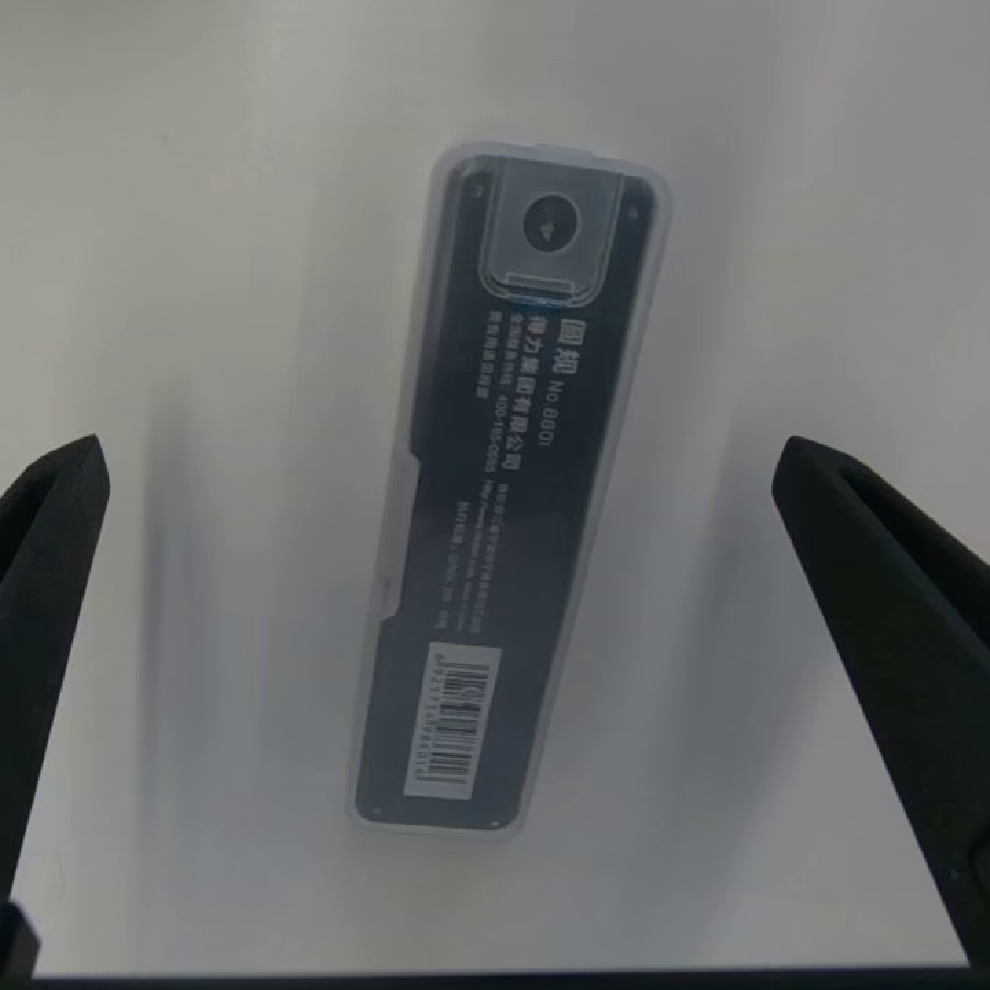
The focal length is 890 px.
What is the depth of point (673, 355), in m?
0.16
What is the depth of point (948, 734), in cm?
8.5
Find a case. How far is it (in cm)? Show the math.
Location: (519, 495)
Endpoints: (395, 477), (587, 509)
Size in the image = √((587 - 395)² + (509 - 477)²) = 195 px
Real size ≈ 3.4 cm
Distance = focal length · real size / size in the image = 890 · 3.4 / 195 = 15.5 cm
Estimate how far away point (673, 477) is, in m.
0.17
